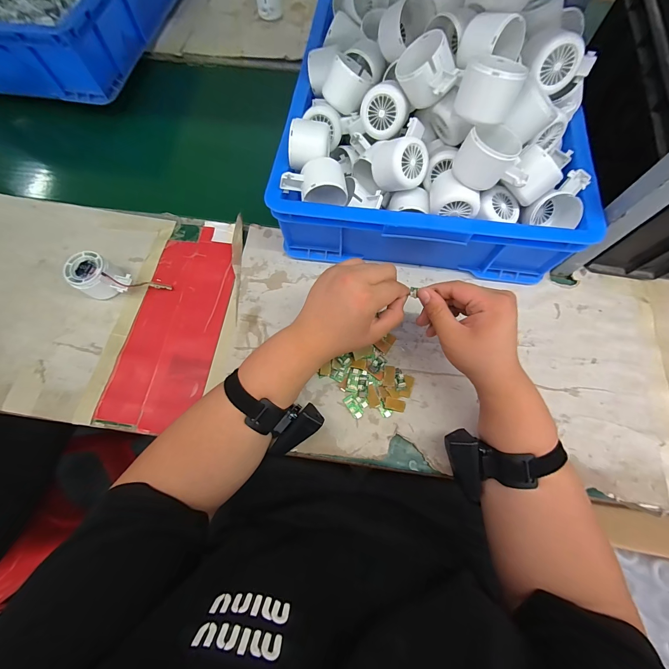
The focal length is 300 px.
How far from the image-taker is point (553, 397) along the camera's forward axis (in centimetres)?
42.2

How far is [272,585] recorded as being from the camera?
27.4cm

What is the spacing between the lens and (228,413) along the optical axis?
13.35 inches

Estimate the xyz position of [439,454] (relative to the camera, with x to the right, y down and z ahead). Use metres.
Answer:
(0.136, 0.155, 0.395)

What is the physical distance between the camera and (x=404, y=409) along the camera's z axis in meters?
0.41

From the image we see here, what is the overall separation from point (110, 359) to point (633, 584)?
107.1cm

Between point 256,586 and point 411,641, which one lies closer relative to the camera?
point 411,641

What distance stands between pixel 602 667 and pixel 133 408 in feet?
1.79

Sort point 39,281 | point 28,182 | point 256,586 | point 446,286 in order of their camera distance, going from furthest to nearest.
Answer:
point 28,182 → point 39,281 → point 446,286 → point 256,586

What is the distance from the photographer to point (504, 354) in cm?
30.4

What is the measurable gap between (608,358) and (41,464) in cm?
98.0

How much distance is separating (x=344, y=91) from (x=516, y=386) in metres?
0.42

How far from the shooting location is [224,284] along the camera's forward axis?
48.2cm

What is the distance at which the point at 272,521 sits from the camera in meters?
0.38

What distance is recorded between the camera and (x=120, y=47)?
1.950 feet

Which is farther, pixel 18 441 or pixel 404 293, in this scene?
pixel 18 441

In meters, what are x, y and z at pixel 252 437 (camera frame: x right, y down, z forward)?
(-0.096, 0.119, 0.354)

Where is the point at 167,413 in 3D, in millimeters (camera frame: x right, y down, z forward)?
(-230, 109, 420)

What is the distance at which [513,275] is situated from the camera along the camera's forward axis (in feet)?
1.54

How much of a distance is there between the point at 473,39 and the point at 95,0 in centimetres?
65.8

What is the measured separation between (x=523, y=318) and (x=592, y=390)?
0.431 ft

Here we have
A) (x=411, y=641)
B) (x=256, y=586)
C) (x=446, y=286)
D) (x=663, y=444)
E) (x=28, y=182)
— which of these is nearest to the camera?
(x=411, y=641)

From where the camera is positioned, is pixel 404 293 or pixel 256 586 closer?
pixel 256 586
